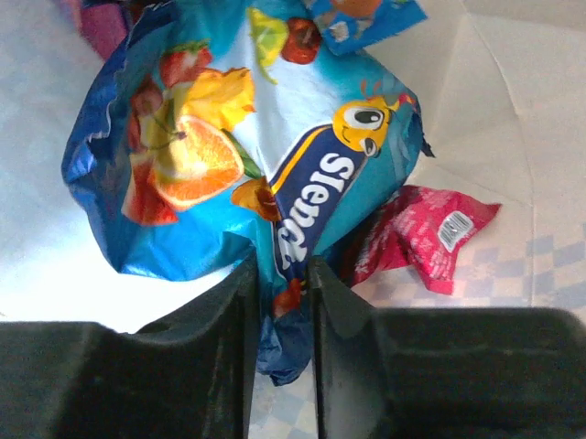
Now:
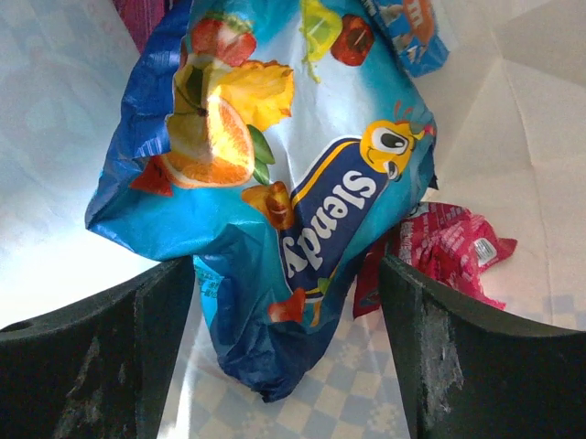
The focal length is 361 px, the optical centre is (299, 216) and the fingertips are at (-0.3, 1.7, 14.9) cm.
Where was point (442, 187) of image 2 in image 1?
[436, 153]
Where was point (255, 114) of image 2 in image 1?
[221, 118]
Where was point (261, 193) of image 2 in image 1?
[251, 188]
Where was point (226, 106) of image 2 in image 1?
[197, 121]
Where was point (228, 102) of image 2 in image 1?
[197, 117]
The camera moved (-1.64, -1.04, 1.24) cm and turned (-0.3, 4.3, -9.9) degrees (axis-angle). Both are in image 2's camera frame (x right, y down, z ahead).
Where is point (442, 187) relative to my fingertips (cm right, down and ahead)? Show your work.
In image 1: (436, 153)
Lens distortion: small
Without the rotation = (436, 153) rotated by (0.3, -4.3, 9.9) degrees = (415, 174)
Shift in x = 415 − 442 = -27 px
Pixels from centre = 415 − 299 = 116 px
Depth = (focal length × move right − pixels from centre × move ahead) / shift = (361 × (-1.64) − 116 × 1.24) / (-27) = (-592.04 − 143.84) / (-27) = -735.88 / (-27) = 27.3 cm
Right of the camera = (x − centre x) × depth / focal length = (442 − 299) × 27.3 / 361 = 10.8 cm
Down from the camera = (y − centre y) × depth / focal length = (187 − 216) × 27.3 / 361 = -2.2 cm
Offset = (right, down, depth) − fingertips = (10.8, -2.2, 27.3) − (-0.3, 1.7, 14.9) = (11.1, -3.9, 12.4) cm
If I closed now, would that point be between the fingertips? no
